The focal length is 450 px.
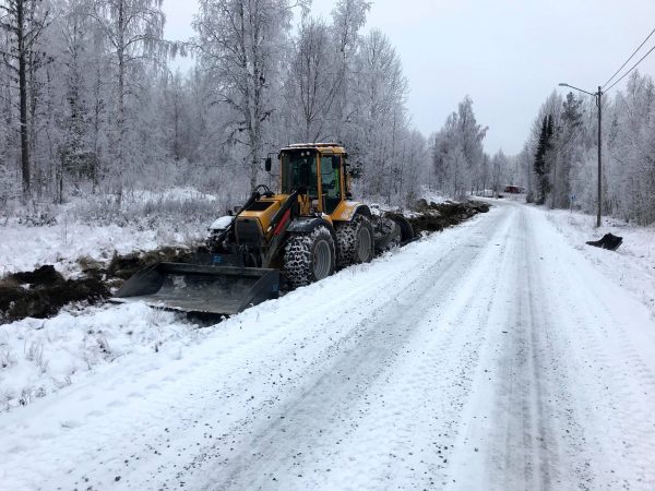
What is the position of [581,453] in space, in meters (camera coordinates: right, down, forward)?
(1.83, 1.50, 3.28)

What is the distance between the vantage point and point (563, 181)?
5541 cm

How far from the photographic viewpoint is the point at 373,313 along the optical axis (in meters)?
6.65

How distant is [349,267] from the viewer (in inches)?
401

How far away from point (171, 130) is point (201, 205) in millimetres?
35647

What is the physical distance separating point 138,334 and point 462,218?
81.0 ft

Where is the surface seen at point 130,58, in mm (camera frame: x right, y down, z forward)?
(-7290, -6927, 16797)

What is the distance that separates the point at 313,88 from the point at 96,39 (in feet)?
28.6

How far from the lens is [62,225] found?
1159cm

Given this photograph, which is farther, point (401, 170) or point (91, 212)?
point (401, 170)

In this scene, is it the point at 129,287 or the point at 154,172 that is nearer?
the point at 129,287

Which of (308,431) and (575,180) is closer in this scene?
(308,431)

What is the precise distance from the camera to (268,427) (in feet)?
11.8

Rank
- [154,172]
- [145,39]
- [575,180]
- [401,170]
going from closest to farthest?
[145,39] → [154,172] → [401,170] → [575,180]

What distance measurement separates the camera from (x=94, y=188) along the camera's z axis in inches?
787

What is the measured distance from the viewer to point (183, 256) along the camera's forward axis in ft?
35.3

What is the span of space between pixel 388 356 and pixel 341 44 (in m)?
25.1

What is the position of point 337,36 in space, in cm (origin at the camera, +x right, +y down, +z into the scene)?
(60, -1219, 2647)

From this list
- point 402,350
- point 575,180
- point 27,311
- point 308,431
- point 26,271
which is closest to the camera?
point 308,431

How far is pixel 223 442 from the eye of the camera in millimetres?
3363

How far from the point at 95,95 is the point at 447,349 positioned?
25.2 meters

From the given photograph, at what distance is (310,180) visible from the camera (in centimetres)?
1018

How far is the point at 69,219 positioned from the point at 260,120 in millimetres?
7400
